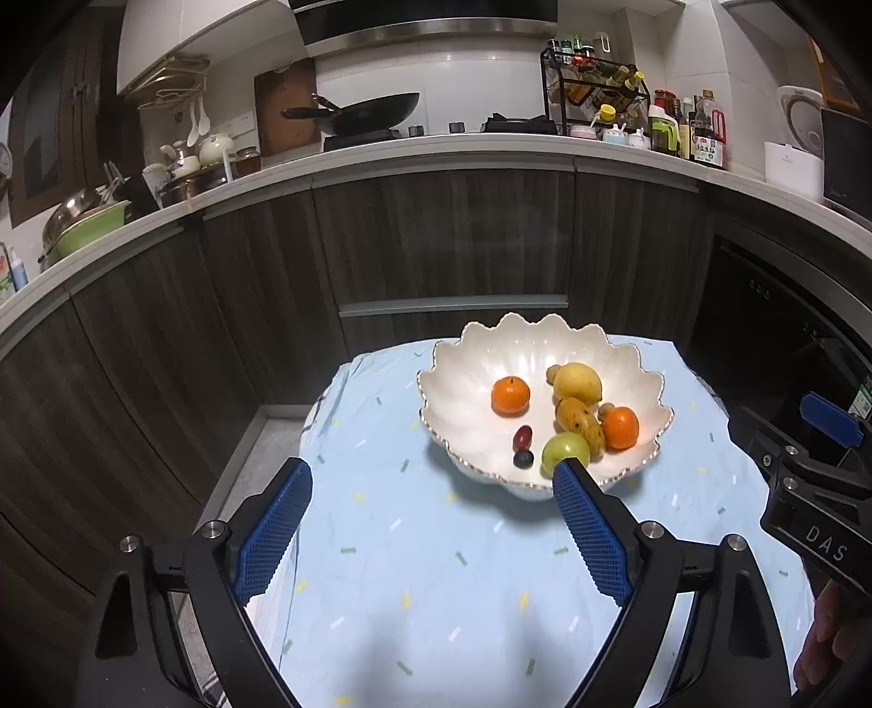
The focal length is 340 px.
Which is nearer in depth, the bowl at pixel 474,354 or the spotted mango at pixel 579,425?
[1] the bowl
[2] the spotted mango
[2]
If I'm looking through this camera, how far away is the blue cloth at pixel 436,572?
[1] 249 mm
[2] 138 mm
[1]
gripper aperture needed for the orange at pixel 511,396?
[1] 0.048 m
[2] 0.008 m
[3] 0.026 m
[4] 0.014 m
[1]
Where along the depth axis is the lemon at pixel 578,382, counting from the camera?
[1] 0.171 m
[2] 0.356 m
[2]
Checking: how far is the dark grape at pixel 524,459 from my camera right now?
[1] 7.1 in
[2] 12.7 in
[2]
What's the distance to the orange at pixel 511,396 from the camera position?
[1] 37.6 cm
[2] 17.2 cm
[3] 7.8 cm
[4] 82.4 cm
[1]
